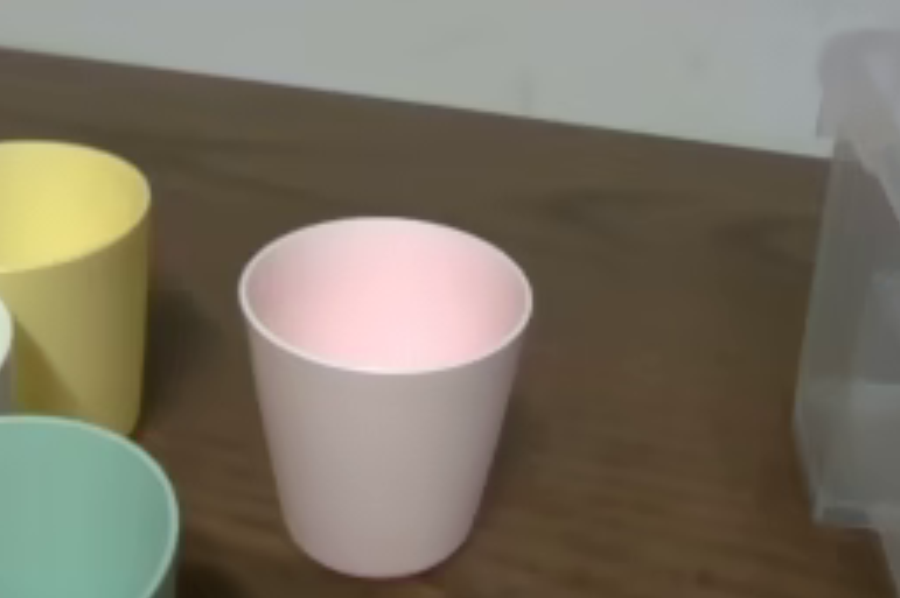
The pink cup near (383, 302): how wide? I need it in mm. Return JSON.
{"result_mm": 66}
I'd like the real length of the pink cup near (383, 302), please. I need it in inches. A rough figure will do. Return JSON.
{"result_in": 4}
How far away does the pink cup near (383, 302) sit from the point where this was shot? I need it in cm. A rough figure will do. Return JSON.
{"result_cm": 34}
